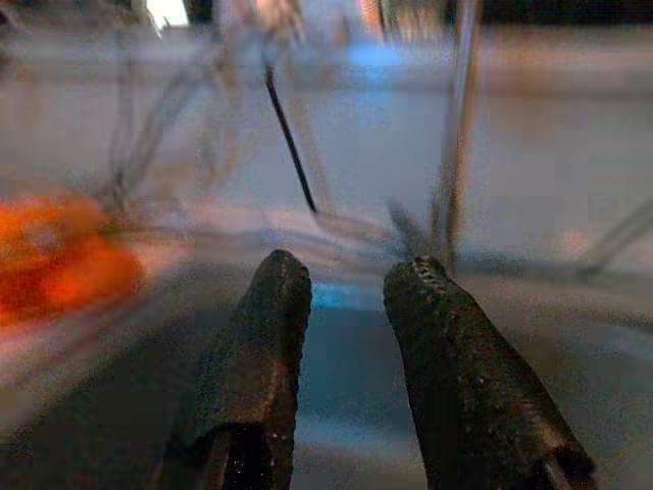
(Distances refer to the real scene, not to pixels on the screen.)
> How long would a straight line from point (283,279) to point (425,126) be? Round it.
approx 36 cm
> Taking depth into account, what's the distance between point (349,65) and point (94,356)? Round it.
34 cm
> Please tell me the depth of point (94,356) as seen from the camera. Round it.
Close to 29 cm.
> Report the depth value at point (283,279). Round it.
Looks like 9 cm.
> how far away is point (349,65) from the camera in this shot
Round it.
Looks like 40 cm.
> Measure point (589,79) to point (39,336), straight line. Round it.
That's roughly 50 cm.
